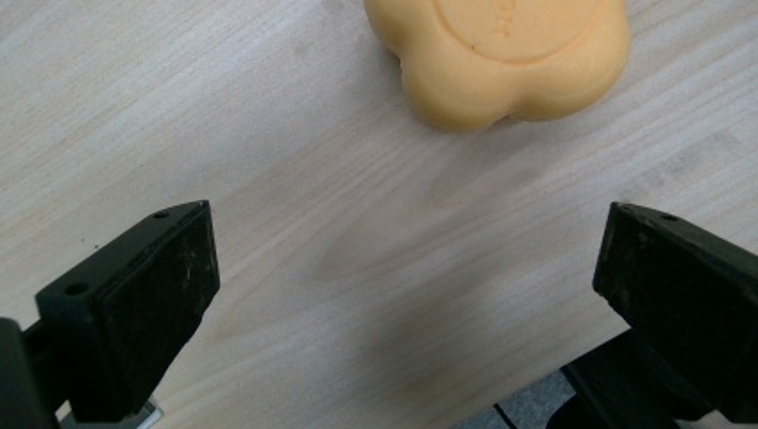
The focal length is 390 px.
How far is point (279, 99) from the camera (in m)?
0.123
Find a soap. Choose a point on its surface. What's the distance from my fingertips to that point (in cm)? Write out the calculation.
Where the fingertips would meet: pixel (413, 221), depth ≈ 11.2 cm
Soap: pixel (506, 58), depth ≈ 8.4 cm
Forward = object depth - fingertip depth = 8.4 - 11.2 = -2.8 cm
Right of the fingertips ≈ 1.8 cm
Down from the fingertips ≈ -3.6 cm
Total distance = √(forward² + right² + down²) = √((-2.8)² + 1.8² + (-3.6)²) = 4.9 cm
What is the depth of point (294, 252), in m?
0.128
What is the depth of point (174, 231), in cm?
7.6
